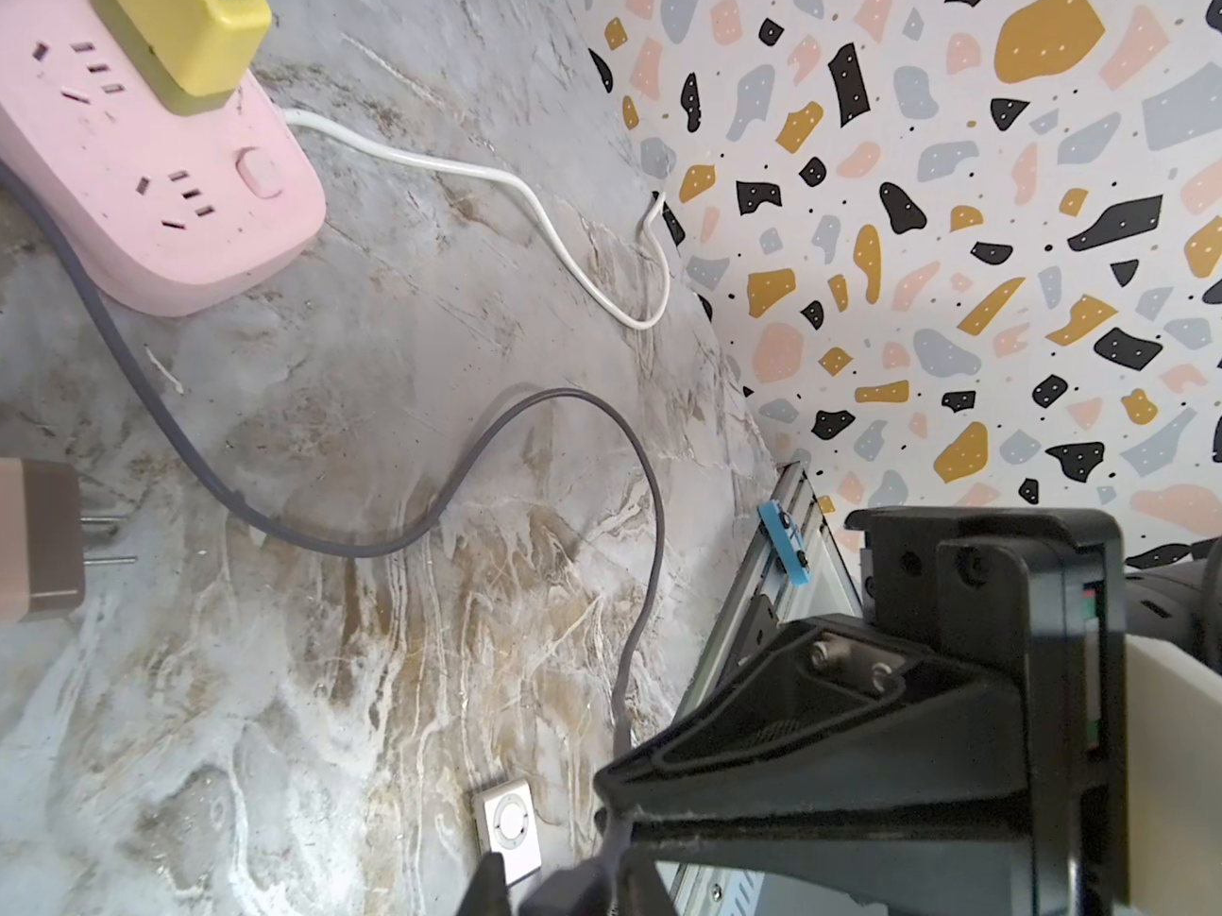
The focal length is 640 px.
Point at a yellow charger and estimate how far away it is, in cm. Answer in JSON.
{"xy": [186, 22], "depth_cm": 20.3}
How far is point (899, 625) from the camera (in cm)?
16.2
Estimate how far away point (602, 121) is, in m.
0.543
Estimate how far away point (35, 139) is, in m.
0.195
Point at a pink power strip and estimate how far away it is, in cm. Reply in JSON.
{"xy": [186, 203], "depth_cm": 22.5}
